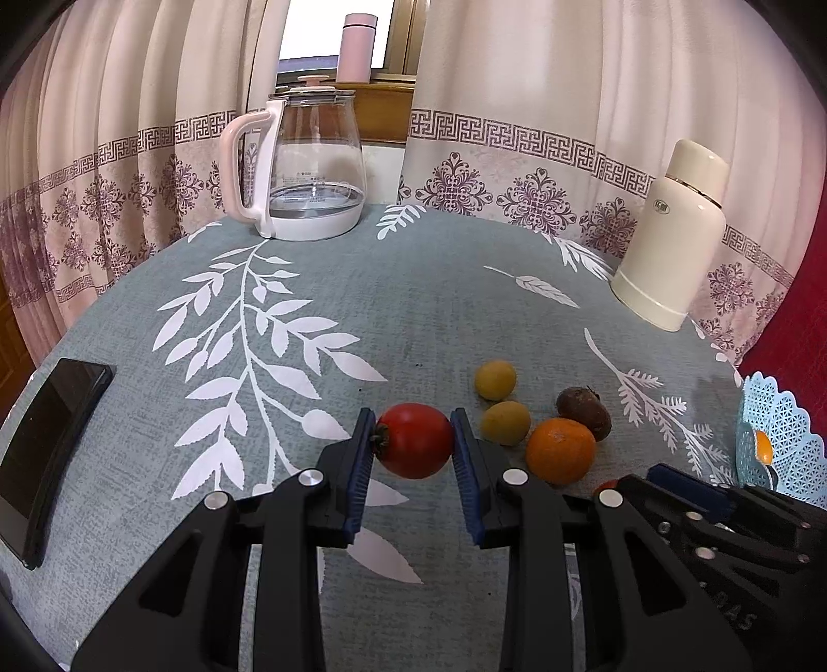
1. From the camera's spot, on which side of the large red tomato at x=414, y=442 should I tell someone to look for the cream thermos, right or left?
right
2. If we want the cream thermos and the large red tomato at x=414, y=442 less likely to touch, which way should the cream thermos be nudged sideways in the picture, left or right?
right
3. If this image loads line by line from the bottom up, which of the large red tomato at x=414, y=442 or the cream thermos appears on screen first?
the large red tomato
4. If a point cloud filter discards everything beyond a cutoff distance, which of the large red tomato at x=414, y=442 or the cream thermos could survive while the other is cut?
the large red tomato
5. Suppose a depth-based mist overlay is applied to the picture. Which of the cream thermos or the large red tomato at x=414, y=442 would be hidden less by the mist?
the large red tomato
